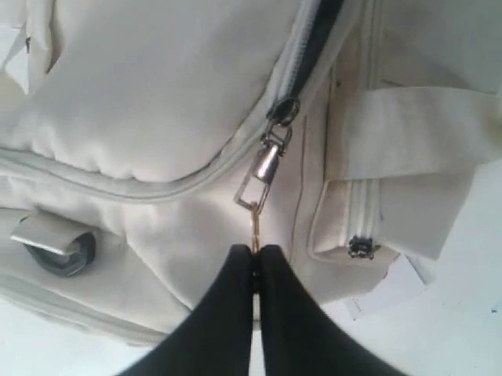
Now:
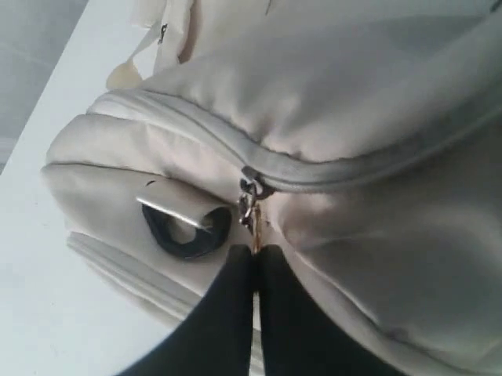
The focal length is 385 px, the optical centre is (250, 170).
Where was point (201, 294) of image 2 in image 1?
[81, 302]
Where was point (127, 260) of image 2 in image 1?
[18, 283]
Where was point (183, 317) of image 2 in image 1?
[73, 320]
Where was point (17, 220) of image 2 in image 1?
out of view
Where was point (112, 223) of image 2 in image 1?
[0, 254]
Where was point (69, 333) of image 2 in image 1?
out of view
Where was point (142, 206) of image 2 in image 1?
[23, 237]
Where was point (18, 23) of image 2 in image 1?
out of view
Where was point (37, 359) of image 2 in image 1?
out of view
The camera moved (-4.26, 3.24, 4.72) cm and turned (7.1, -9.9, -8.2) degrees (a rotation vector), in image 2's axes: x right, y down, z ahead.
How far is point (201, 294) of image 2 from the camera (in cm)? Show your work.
Same point in image 1: (81, 302)
Lens distortion: small
With the camera's turn undone = (81, 302) rotated by (-7.1, 9.9, 8.2) degrees = (130, 327)
Disparity in x = 130 - 201 = -71 px
Pixels from centre = 130 - 250 = -120 px
Depth = (focal length * move right - pixels from centre * move ahead) / disparity = (385 * (-4.26) - (-120) * 4.72) / (-71) = (-1640.1 - (-566.4)) / (-71) = -1073.7 / (-71) = 15.1 cm
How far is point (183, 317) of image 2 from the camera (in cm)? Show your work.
Same point in image 1: (73, 320)
Lens distortion: small
With the camera's turn undone = (73, 320) rotated by (-7.1, 9.9, 8.2) degrees = (119, 343)
Disparity in x = 119 - 183 = -64 px
Pixels from centre = 119 - 250 = -131 px
Depth = (focal length * move right - pixels from centre * move ahead) / disparity = (385 * (-4.26) - (-131) * 4.72) / (-64) = (-1640.1 - (-618.32)) / (-64) = -1021.78 / (-64) = 16.0 cm
